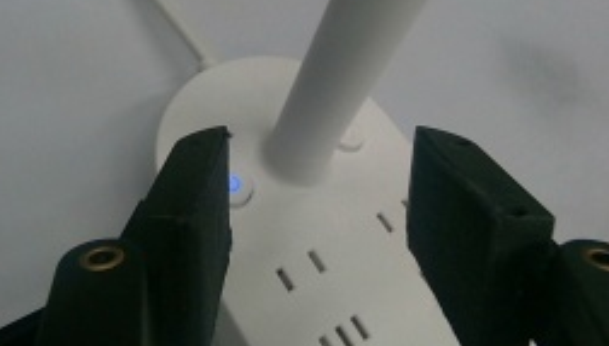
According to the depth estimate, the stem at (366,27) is 129 millimetres from the camera.
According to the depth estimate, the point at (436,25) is 311 millimetres from the camera.
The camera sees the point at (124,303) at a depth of 60 millimetres.
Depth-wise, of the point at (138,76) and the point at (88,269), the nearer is the point at (88,269).
